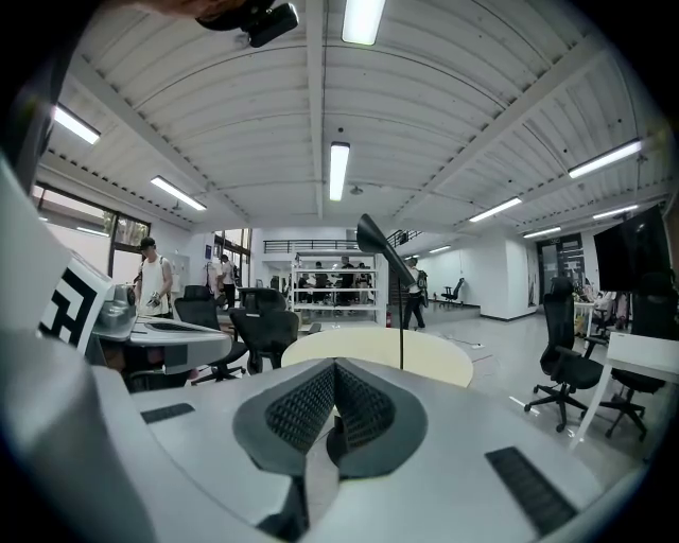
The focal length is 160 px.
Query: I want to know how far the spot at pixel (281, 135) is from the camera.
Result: around 152.9 centimetres
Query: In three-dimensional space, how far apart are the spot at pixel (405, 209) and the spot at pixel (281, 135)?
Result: around 290.7 centimetres
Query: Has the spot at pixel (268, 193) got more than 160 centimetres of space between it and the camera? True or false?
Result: true
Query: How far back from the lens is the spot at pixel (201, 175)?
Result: around 191.9 centimetres
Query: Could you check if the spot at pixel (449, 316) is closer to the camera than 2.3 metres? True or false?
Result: false
